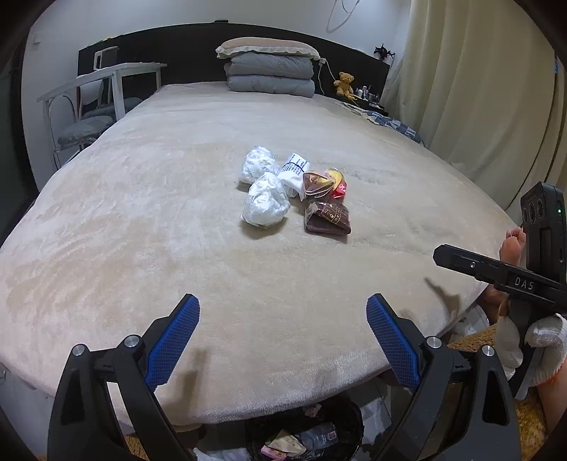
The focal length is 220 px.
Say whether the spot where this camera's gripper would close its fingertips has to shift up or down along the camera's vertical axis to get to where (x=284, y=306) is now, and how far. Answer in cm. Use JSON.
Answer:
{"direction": "down", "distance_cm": 2.4}

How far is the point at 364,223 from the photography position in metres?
0.29

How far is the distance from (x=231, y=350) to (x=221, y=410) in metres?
0.05

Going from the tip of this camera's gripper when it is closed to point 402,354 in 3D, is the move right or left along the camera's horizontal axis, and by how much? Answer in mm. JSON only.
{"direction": "right", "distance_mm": 48}

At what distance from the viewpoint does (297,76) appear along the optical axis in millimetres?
1206

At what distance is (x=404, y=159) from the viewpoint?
0.58m

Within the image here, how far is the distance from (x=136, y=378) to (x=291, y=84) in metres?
1.60

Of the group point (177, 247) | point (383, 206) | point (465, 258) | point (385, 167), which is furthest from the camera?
point (385, 167)

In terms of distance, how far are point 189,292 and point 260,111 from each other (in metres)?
0.68

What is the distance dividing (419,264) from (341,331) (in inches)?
6.31

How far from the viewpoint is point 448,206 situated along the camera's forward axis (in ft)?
1.29

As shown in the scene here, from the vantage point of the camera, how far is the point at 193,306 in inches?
4.20

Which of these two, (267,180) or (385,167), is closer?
(267,180)

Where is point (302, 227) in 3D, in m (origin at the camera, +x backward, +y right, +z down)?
(-0.257, 0.020, -0.011)

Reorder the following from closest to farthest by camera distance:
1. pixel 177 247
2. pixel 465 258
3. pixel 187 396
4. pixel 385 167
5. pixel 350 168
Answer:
pixel 187 396 → pixel 465 258 → pixel 177 247 → pixel 350 168 → pixel 385 167

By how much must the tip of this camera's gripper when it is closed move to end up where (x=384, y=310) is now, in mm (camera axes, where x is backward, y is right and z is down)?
(34, 49, 2)

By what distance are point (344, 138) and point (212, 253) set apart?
1.635 feet

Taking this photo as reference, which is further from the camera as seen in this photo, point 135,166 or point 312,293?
point 135,166

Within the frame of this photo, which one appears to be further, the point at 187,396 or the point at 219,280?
the point at 219,280

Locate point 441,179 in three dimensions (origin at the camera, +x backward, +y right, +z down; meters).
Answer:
(-0.552, 0.499, -0.184)

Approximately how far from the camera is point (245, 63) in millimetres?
1056

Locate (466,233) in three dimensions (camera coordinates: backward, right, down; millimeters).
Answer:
(-338, 375, -8)

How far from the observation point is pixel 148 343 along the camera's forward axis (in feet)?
0.23

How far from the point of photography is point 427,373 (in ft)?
0.17

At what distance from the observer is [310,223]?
250 millimetres

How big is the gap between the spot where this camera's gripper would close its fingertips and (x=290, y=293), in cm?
6.1

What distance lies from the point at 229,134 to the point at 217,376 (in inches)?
17.47
